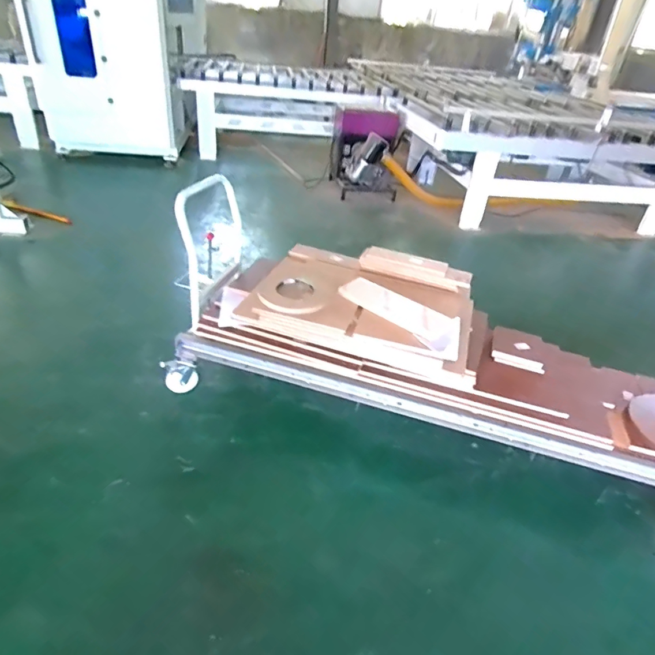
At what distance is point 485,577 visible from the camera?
155.8 centimetres

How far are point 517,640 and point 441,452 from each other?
0.82m

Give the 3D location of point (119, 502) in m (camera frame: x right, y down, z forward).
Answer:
(-0.788, 0.664, 1.746)

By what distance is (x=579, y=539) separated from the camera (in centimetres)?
178.3

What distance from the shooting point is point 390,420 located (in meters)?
2.17

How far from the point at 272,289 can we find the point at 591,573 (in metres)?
1.58

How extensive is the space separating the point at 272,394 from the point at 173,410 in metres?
0.46

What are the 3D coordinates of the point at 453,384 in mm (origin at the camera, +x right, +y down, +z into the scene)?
(478, 215, 1741)

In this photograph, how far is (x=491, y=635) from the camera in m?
1.42

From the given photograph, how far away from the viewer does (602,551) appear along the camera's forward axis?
5.749 feet

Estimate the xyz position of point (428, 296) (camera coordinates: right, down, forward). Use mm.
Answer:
(454, -139, 2066)

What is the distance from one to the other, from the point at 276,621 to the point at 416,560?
1.692 feet

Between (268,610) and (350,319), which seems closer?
(268,610)

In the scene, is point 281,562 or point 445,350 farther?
point 445,350

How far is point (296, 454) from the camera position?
2.20 meters

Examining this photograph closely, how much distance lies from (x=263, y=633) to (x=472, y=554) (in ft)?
2.54

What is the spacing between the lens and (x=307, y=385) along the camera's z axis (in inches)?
76.98

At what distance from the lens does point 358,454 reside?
7.122ft

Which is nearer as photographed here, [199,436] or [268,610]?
[268,610]

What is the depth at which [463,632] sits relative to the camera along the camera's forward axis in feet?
4.67

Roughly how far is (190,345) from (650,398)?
209.1 centimetres
